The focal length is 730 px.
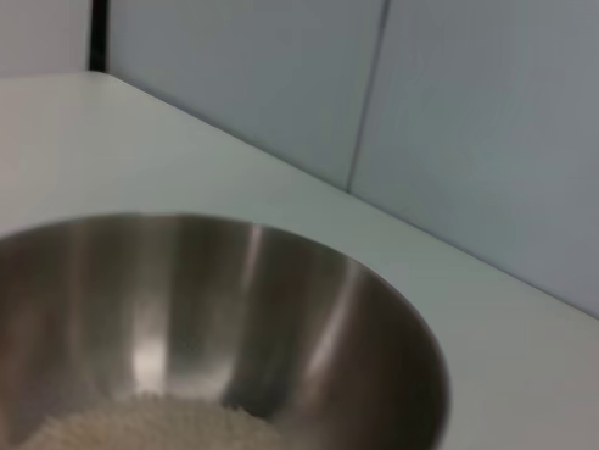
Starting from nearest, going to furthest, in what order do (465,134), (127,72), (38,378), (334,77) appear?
(38,378) < (465,134) < (334,77) < (127,72)

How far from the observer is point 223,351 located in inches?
15.71

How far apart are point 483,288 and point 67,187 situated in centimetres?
33.6

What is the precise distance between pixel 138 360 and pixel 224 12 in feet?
1.409

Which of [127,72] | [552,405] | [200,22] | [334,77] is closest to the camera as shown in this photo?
[552,405]

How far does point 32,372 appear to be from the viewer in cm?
35.9

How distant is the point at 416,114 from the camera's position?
23.75 inches

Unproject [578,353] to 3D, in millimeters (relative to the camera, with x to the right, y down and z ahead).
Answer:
(192, 88, 502)

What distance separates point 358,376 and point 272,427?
0.057 meters

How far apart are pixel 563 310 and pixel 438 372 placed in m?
0.275

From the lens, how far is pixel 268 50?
2.280ft

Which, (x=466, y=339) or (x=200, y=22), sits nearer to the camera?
(x=466, y=339)

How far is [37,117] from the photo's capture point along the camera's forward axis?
0.716 meters

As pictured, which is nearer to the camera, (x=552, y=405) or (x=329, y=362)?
(x=329, y=362)

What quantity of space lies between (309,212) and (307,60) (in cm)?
14.5

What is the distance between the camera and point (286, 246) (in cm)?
39.0

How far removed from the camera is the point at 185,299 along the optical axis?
1.308ft

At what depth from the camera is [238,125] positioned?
751mm

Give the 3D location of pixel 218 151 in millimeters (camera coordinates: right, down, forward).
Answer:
(-78, -71, 715)

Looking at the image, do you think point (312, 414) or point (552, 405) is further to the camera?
point (552, 405)

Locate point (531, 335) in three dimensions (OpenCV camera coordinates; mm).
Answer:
(162, 77, 511)

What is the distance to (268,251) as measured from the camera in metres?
0.393

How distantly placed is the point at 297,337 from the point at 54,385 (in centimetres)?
12.0
